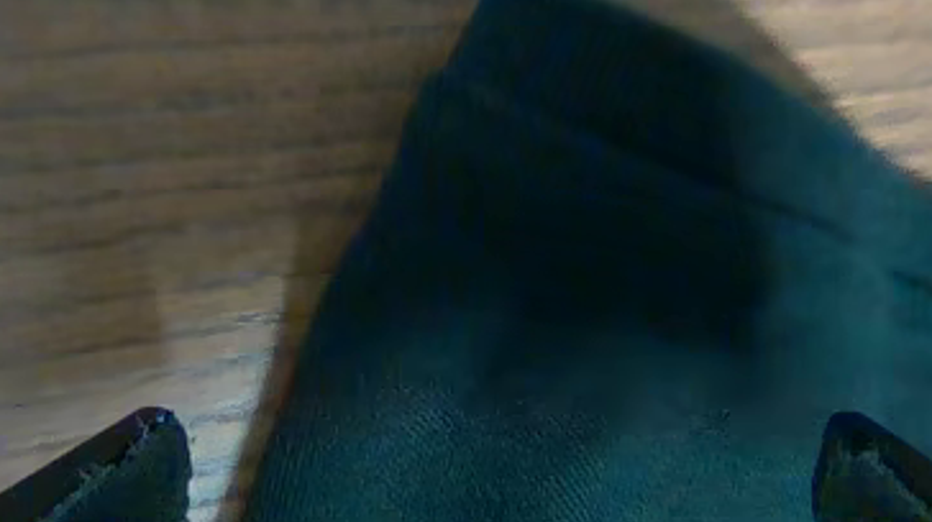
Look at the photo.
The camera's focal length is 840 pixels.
How should I move, left or right, to get my gripper in line with the garment at [651, 275]? right
how far is the garment at [651, 275] in front of gripper along the direction its pointing 0.030 meters
